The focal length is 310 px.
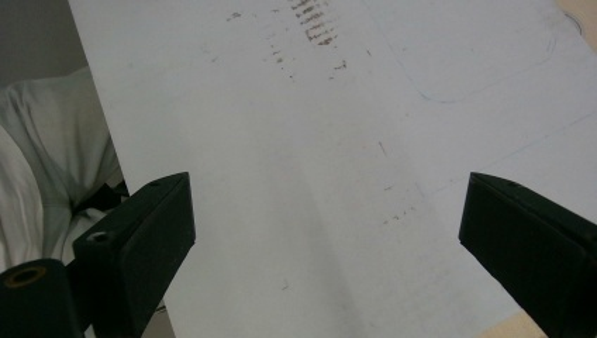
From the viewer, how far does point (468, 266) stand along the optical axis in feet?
0.886

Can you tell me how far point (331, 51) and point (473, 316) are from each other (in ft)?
0.928

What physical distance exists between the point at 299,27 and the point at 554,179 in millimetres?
297

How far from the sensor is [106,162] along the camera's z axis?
1.564 feet

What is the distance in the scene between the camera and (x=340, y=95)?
0.312 m

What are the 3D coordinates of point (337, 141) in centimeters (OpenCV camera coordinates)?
(3.8, -2.6, 29.9)

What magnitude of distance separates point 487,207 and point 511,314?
0.246 m

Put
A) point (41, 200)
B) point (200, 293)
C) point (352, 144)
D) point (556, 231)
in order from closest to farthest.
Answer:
point (556, 231) → point (200, 293) → point (352, 144) → point (41, 200)

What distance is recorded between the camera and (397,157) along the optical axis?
0.970 ft

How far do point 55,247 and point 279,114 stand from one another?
1.107 ft

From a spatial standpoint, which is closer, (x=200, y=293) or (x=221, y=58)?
(x=200, y=293)

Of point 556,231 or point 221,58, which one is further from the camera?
point 221,58

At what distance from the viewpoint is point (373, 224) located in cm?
27.8

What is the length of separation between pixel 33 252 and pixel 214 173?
0.260 meters

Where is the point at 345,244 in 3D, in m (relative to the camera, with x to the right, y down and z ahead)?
(0.043, 0.068, 0.273)

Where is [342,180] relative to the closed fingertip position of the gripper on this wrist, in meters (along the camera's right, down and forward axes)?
(0.033, 0.005, 0.176)

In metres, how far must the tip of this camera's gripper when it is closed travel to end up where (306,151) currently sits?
0.185

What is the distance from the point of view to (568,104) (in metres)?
0.314

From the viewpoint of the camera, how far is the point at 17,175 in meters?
0.384

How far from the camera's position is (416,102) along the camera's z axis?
0.312m

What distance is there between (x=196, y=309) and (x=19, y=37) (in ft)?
4.320

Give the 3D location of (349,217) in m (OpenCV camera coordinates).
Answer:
(0.047, 0.045, 0.280)

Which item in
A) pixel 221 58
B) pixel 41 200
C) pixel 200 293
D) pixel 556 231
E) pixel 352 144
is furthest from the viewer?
pixel 41 200

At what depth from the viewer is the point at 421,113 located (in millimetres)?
308

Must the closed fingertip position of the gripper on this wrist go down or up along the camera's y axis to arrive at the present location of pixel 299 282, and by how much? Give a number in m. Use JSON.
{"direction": "down", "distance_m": 0.092}

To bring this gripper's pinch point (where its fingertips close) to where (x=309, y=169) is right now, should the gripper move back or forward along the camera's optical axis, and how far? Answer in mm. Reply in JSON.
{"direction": "forward", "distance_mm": 178}

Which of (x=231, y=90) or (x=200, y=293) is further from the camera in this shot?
(x=231, y=90)
